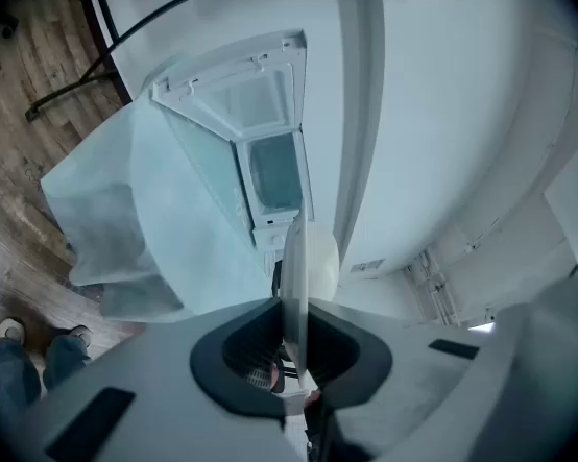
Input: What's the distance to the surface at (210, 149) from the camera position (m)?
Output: 0.362
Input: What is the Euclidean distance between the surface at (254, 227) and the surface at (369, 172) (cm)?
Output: 90.1
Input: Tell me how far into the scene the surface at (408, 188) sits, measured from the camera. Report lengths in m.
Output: 1.167
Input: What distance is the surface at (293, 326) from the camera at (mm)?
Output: 93
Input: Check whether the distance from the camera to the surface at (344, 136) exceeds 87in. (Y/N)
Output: N
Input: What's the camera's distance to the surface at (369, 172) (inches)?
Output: 39.9
